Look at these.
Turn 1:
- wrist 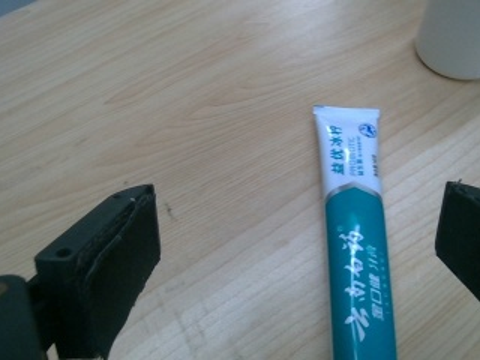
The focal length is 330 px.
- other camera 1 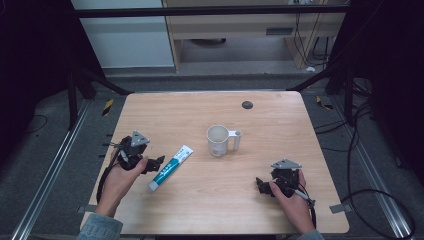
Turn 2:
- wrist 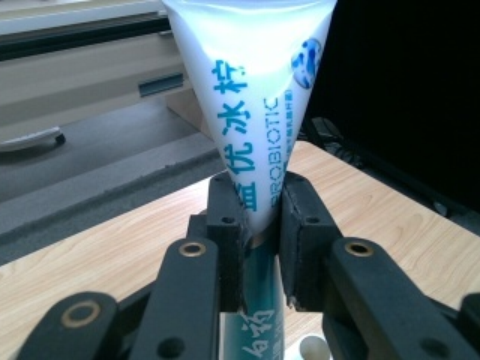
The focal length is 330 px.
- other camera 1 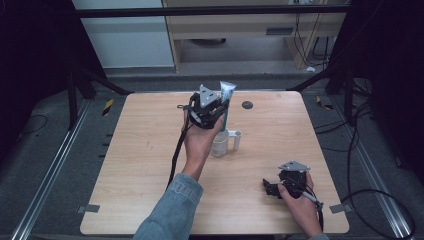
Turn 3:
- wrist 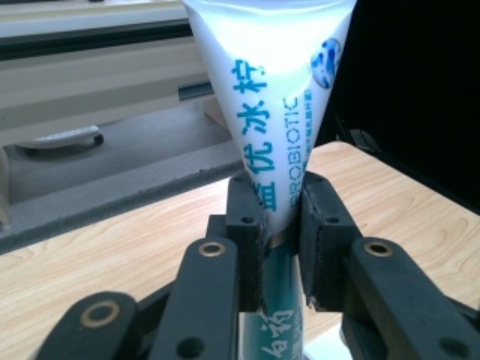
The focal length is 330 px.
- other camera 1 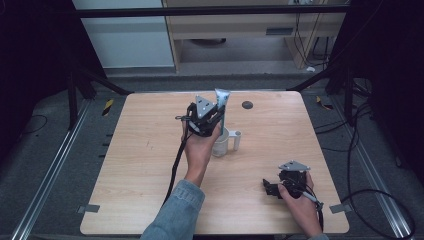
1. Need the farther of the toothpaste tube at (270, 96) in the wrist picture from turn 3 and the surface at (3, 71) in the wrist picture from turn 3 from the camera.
The surface at (3, 71) in the wrist picture from turn 3
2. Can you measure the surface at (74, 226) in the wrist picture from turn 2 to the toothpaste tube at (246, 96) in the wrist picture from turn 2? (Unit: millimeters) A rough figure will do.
About 1346 millimetres
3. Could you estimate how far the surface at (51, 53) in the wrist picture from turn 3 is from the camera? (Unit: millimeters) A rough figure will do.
About 840 millimetres
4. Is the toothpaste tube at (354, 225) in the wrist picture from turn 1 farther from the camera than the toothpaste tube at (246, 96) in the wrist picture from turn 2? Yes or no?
Yes
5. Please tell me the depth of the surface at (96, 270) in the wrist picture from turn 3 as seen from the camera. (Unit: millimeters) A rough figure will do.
About 353 millimetres
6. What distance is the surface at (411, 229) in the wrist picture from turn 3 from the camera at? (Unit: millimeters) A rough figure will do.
About 398 millimetres
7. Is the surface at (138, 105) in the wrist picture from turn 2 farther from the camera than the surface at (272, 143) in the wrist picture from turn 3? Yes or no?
Yes
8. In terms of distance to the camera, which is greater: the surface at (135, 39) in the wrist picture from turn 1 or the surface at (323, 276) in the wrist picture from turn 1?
The surface at (135, 39) in the wrist picture from turn 1
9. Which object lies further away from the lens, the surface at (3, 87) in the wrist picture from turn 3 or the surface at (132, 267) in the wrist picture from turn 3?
The surface at (3, 87) in the wrist picture from turn 3
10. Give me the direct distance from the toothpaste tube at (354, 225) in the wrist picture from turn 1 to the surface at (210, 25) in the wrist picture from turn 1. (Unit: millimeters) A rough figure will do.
About 226 millimetres
